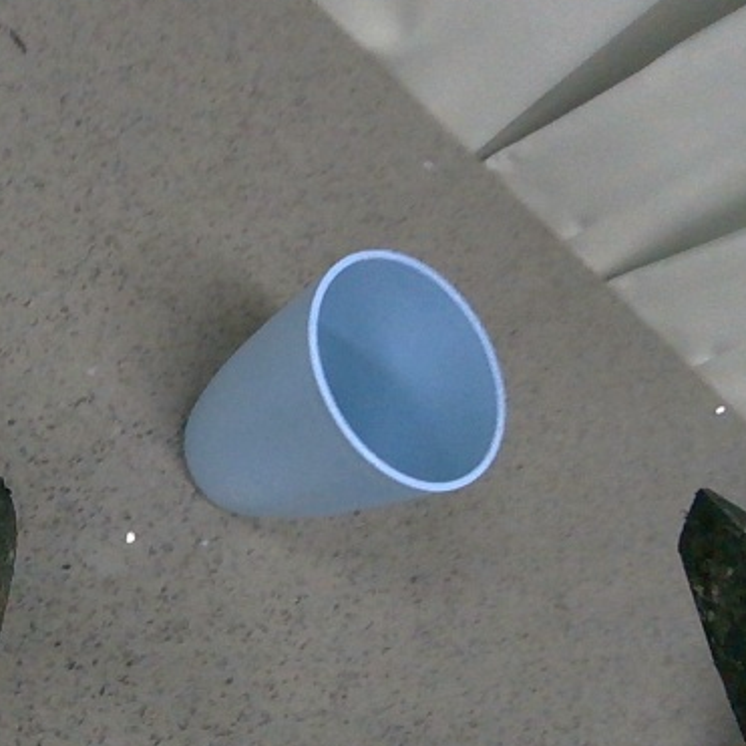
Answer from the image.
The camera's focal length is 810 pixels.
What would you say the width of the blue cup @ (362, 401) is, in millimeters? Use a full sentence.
A grasp on the blue cup @ (362, 401) requires a jaw opening of about 71 millimeters.
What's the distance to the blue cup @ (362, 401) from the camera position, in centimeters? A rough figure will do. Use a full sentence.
From the lens, the blue cup @ (362, 401) is about 31 centimeters away.
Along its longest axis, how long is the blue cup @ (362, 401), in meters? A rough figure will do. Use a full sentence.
The longest side of the blue cup @ (362, 401) is approximately 0.11 meters.
